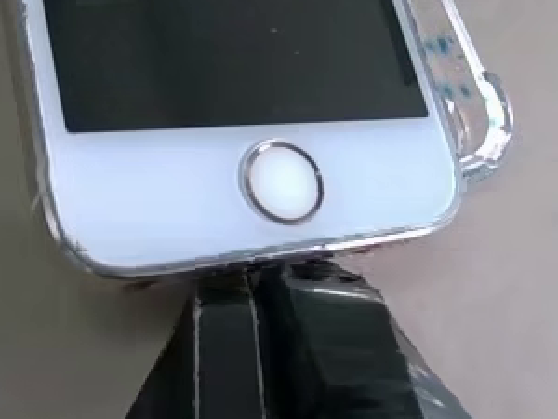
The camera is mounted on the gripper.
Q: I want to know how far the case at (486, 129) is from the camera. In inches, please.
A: 4.9
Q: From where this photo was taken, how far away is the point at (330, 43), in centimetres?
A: 10.5
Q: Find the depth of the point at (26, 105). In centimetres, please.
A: 7.9
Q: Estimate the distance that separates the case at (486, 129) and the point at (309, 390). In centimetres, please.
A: 7.2
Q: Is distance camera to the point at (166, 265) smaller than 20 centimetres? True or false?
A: true
